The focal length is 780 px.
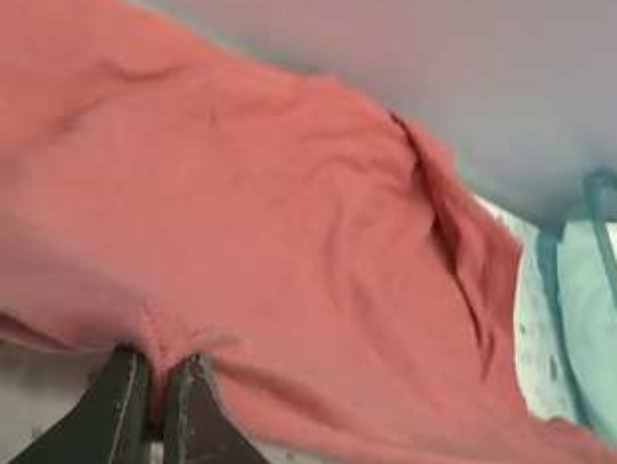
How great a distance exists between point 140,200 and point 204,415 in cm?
39.3

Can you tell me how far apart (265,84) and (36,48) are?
0.649ft

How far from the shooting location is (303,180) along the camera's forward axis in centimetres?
61.5

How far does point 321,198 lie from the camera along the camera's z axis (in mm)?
621

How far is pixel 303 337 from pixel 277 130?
0.172 meters

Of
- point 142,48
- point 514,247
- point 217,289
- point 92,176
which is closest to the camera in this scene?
point 92,176

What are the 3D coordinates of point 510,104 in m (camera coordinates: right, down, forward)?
(0.182, -0.116, 0.738)

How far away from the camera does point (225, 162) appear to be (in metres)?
0.561

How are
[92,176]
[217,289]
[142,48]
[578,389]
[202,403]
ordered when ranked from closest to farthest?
[202,403]
[92,176]
[217,289]
[142,48]
[578,389]

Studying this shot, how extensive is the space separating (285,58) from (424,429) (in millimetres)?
317

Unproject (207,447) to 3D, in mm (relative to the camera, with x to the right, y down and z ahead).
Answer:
(-12, 26, 94)

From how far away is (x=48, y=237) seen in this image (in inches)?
16.44

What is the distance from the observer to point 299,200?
60.1 centimetres

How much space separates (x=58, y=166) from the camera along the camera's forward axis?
44.4cm

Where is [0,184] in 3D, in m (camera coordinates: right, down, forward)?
(-0.169, -0.026, 0.409)

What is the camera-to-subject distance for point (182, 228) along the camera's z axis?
50.1 centimetres

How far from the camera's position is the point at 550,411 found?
735mm

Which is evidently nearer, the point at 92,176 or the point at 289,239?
the point at 92,176

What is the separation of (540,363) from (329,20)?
37.7 cm

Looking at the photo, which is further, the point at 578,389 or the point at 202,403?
the point at 578,389

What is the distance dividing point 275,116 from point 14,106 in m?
0.227

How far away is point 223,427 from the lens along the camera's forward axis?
0.332 ft

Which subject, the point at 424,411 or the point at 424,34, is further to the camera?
the point at 424,34
